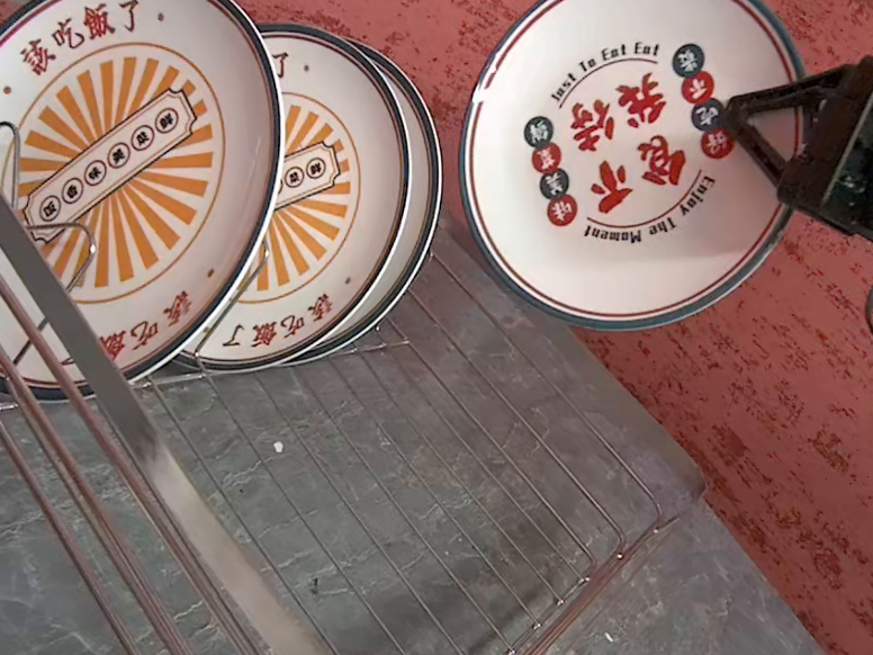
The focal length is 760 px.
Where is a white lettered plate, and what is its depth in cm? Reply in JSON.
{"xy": [344, 146], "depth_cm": 40.9}
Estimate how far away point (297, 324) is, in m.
0.389
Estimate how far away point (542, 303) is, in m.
0.423
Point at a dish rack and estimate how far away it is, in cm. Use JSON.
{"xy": [344, 531], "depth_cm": 40.7}
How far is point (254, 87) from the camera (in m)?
0.317
